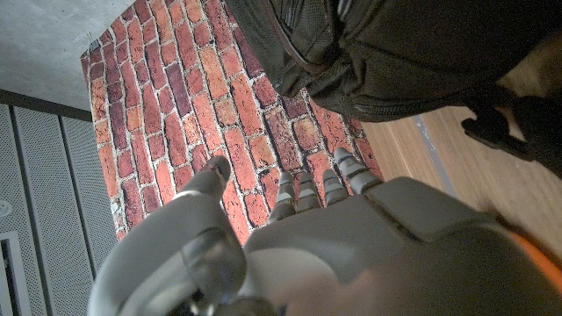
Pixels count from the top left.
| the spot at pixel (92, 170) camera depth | 129.9 centimeters |
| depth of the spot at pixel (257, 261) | 6.8 centimeters |
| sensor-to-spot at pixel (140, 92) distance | 72.9 centimeters |
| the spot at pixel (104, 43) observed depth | 83.2 centimeters |
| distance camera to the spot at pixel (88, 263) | 110.9 centimeters |
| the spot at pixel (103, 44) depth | 83.4 centimeters |
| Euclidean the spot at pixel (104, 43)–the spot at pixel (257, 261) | 116.6 centimeters |
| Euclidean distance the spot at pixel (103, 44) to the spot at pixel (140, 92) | 34.2 centimeters |
